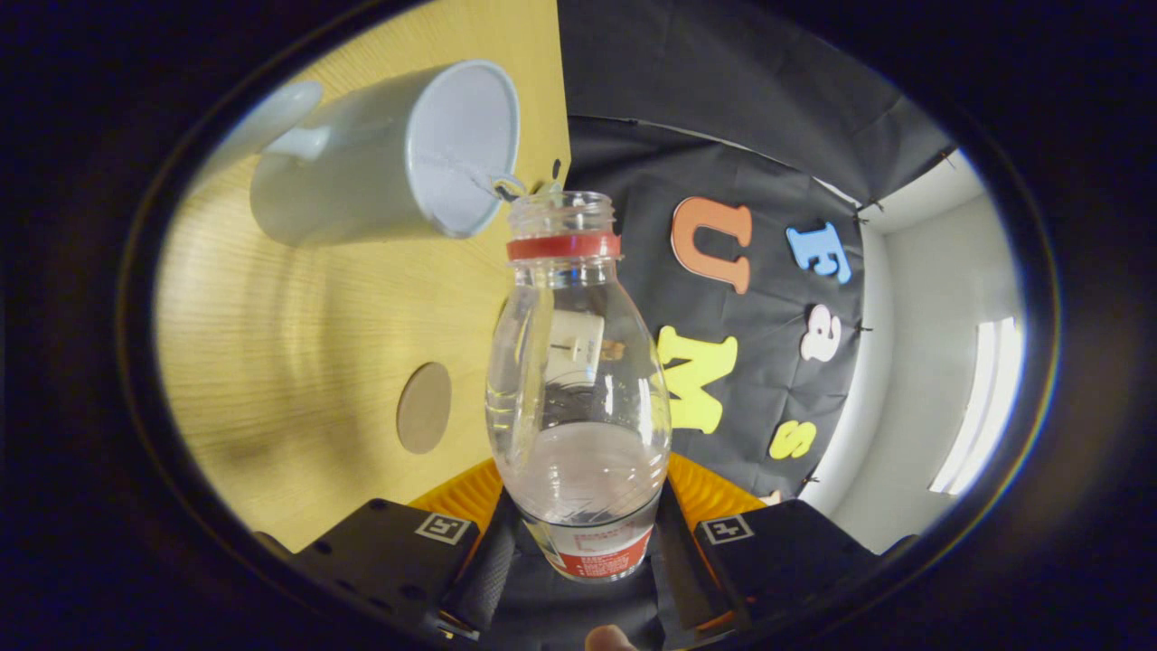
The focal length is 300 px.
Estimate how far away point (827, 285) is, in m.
0.941
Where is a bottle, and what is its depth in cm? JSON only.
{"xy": [578, 380], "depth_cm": 8.2}
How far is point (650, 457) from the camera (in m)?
0.089
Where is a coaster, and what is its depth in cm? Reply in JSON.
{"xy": [424, 408], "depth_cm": 32.4}
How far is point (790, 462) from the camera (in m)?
0.979
